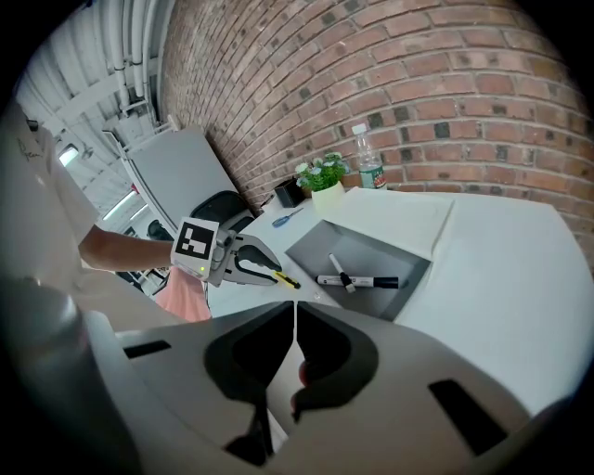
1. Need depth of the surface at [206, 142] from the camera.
Estimated at 30.5 inches.
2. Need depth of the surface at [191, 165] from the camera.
Estimated at 28.8 inches.
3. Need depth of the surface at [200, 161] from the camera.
Estimated at 30.3 inches.
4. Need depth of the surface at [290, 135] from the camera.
Estimated at 20.2 inches.
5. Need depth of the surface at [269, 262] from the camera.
Estimated at 10.6 inches.
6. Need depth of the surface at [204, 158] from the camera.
Estimated at 30.9 inches.
